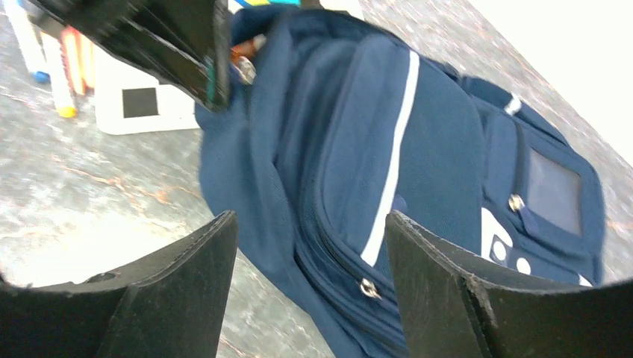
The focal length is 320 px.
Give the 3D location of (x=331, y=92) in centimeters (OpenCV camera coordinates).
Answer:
(1.4, -7.1, 26.1)

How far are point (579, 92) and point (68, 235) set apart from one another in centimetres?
71.5

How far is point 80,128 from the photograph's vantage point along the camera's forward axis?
12.61 inches

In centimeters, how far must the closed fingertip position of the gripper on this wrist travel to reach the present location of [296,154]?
10.7

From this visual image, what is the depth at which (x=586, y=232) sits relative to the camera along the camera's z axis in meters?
0.343

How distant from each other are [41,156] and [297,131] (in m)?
0.252

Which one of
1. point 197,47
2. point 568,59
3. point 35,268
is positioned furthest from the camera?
point 568,59

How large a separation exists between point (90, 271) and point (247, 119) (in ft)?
0.684

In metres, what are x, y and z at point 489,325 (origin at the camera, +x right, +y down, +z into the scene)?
(0.034, 0.028, 0.061)

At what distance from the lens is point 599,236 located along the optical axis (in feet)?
1.142

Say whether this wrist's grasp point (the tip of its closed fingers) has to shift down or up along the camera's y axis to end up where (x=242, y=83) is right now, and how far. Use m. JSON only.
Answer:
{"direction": "up", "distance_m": 0.077}

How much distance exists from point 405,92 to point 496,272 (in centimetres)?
24.5

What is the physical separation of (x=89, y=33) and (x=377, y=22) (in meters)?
0.411

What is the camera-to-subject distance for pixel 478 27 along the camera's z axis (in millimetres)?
521

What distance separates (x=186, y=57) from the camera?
17.5cm

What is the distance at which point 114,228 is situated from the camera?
299mm

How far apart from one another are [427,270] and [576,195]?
372 mm

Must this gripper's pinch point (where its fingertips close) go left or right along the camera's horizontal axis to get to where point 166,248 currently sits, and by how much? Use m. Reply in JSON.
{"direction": "left", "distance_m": 0.044}

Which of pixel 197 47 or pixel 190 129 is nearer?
pixel 197 47

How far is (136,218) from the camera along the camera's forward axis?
30.6 cm

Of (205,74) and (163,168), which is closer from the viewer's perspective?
(205,74)

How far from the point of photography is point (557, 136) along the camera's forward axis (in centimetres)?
40.6

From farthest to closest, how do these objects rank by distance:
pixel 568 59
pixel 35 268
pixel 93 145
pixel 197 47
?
pixel 568 59, pixel 93 145, pixel 35 268, pixel 197 47

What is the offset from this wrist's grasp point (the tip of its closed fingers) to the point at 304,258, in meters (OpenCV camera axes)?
(-0.006, 0.039, 0.080)

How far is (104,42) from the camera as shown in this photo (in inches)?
5.95

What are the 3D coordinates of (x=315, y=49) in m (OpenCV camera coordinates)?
(0.000, -0.107, 0.263)

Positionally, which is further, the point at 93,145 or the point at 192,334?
the point at 93,145
